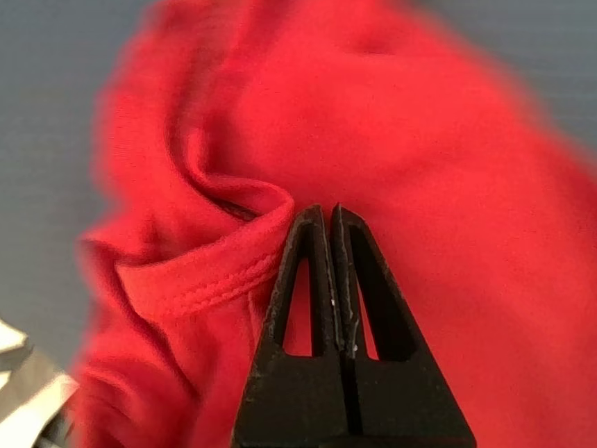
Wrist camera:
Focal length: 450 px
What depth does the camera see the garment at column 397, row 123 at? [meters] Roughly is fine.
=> approximately 0.15 m
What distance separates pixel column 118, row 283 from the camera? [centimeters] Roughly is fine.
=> approximately 15 cm
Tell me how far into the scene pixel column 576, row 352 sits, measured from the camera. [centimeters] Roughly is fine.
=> approximately 15 cm
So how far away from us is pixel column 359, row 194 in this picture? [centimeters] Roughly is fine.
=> approximately 15 cm
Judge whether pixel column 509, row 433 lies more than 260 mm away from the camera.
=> nope
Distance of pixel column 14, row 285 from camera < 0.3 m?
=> yep
